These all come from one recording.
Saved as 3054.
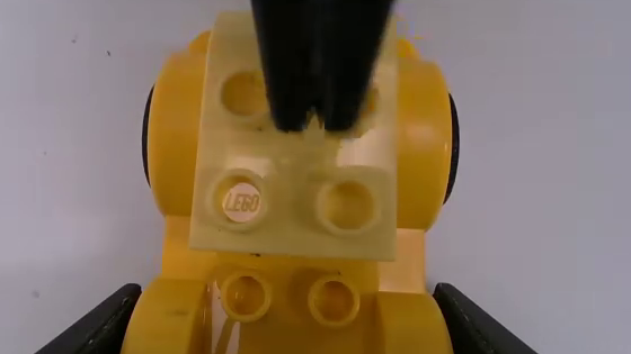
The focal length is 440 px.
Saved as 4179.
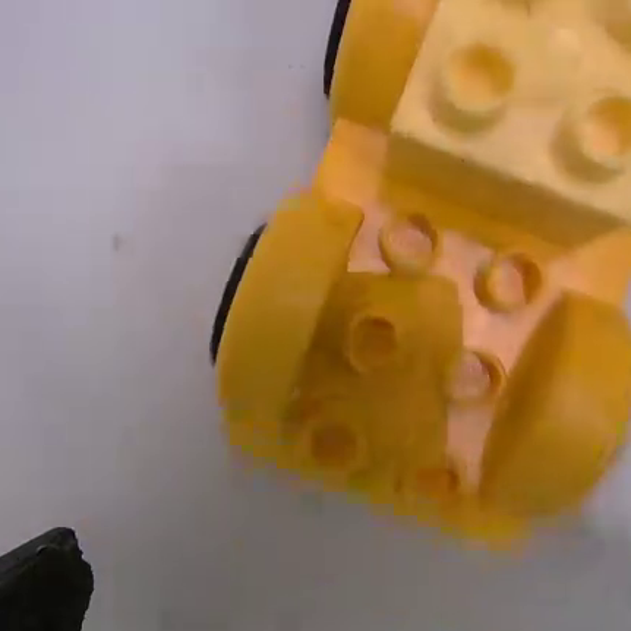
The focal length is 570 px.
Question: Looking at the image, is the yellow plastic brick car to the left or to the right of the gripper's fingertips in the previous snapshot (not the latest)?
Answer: left

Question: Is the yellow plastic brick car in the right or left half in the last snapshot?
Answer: right

